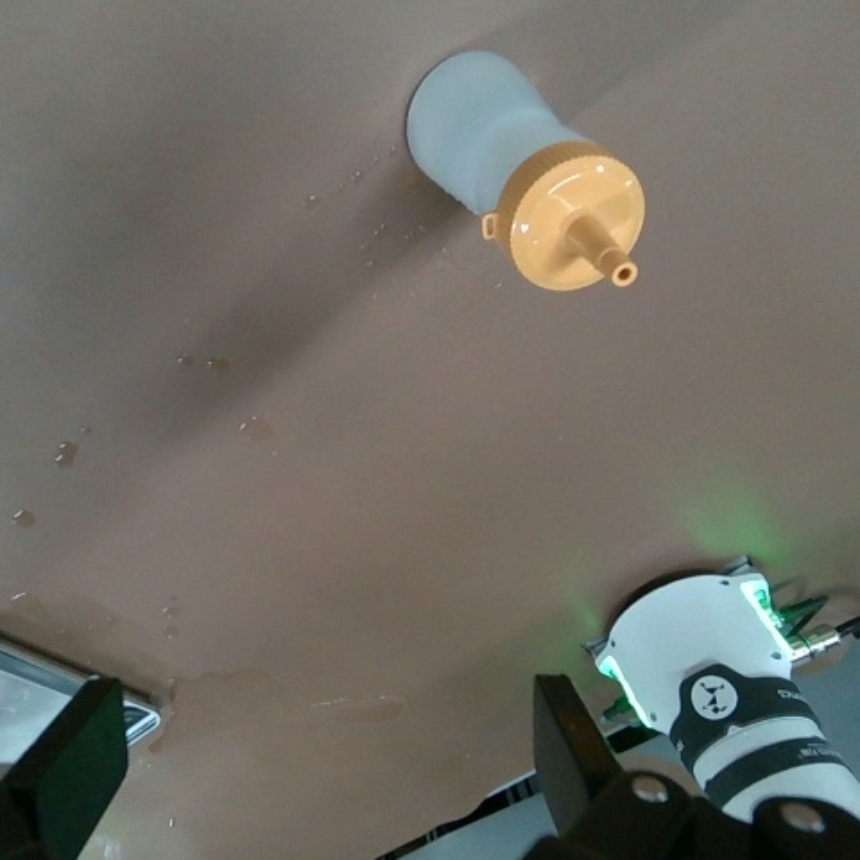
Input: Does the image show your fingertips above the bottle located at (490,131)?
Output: no
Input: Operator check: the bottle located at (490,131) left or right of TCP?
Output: right
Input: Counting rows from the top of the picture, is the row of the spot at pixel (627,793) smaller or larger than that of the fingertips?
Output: larger
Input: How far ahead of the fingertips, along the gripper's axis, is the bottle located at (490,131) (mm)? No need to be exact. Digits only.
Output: 154
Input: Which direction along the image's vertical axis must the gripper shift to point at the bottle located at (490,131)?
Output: up
